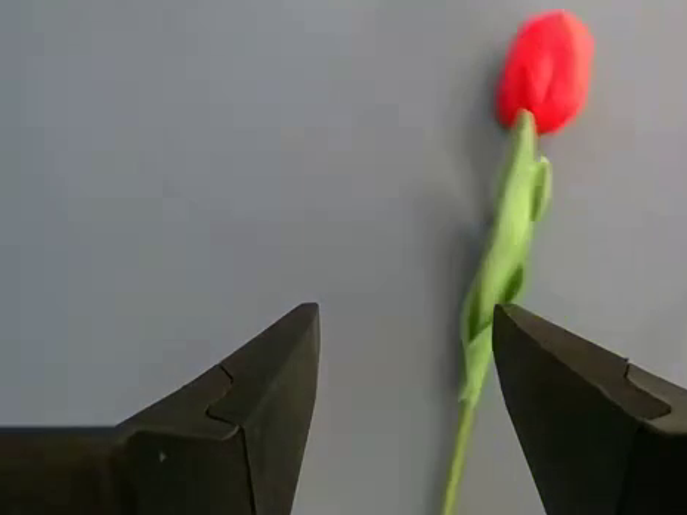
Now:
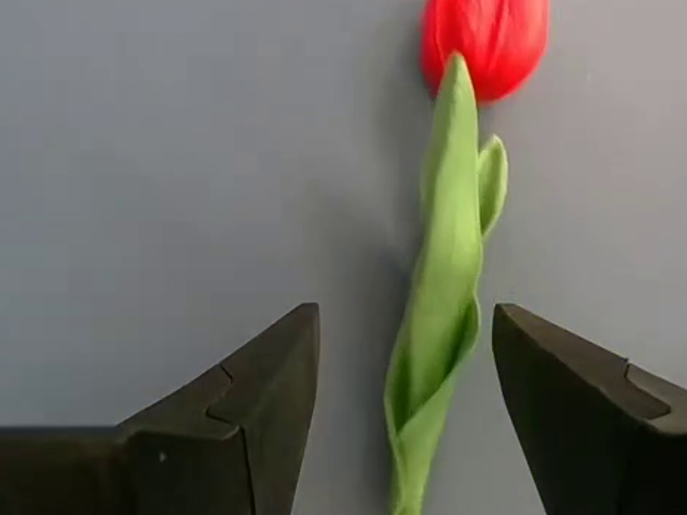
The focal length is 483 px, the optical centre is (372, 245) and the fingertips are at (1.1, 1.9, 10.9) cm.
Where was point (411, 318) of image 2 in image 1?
[480, 279]
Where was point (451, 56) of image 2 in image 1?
[520, 111]
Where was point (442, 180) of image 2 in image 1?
[507, 189]
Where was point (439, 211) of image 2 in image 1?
[504, 209]
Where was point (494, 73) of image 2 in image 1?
[548, 118]
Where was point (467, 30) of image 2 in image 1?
[531, 88]
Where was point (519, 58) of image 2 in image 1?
[566, 109]
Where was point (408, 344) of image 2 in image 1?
[476, 299]
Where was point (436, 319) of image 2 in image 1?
[496, 281]
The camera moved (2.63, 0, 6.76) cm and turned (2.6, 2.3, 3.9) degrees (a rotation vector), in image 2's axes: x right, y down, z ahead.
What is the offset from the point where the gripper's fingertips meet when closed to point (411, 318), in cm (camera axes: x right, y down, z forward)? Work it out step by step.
In image 1: (480, 279)
Lens distortion: small
With the camera's turn undone = (480, 279) rotated by (-2.6, -2.3, -3.9) degrees = (463, 294)
Disparity in x = 463 − 411 = 52 px
Pixels from centre = 463 − 372 = 91 px
Depth = (focal length × move right − pixels from centre × move ahead) / disparity = (483 × 2.63 − 91 × 6.76) / 52 = (1270.29 − 615.16) / 52 = 655.13 / 52 = 12.6 cm
Right of the camera = (x − centre x) × depth / focal length = (411 − 372) × 12.6 / 483 = 1.0 cm
Down from the camera = (y − centre y) × depth / focal length = (318 − 245) × 12.6 / 483 = 1.9 cm
From the fingertips = (right, down, depth) − fingertips = (1.0, 1.9, 12.6) − (1.1, 1.9, 10.9) = (-0.1, 0.0, 1.7) cm
If I closed now, would that point be between the fingertips? no
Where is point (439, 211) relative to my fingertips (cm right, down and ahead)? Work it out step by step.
In image 1: (504, 209)
Lens distortion: small
With the camera's turn undone = (504, 209) rotated by (-2.6, -2.3, -3.9) degrees = (481, 223)
Disparity in x = 481 − 439 = 42 px
Pixels from centre = 481 − 372 = 109 px
Depth = (focal length × move right − pixels from centre × move ahead) / disparity = (483 × 2.63 − 109 × 6.76) / 42 = (1270.29 − 736.84) / 42 = 533.45 / 42 = 12.7 cm
Right of the camera = (x − centre x) × depth / focal length = (439 − 372) × 12.7 / 483 = 1.8 cm
Down from the camera = (y − centre y) × depth / focal length = (211 − 245) × 12.7 / 483 = -0.9 cm
From the fingertips = (right, down, depth) − fingertips = (1.8, -0.9, 12.7) − (1.1, 1.9, 10.9) = (0.7, -2.8, 1.8) cm
If I closed now, would that point be between the fingertips? no
